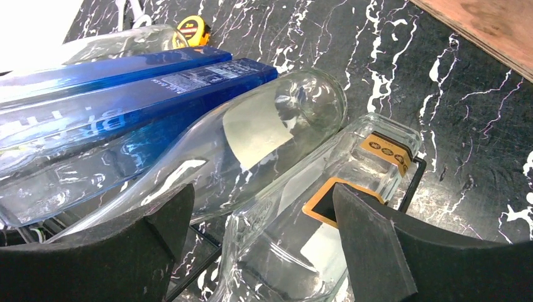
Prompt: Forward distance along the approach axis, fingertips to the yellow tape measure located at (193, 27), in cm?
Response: roughly 35.4 cm

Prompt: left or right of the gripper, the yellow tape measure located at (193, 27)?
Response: left

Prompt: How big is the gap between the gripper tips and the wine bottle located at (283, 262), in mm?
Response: roughly 39 mm

